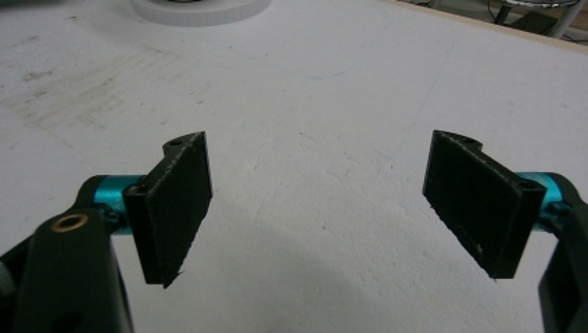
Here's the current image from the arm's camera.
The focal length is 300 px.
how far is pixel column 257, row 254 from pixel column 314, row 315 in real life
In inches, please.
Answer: ~1.5 in
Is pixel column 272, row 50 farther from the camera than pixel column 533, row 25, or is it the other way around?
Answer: pixel column 533, row 25
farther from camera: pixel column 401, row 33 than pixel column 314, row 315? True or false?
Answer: true
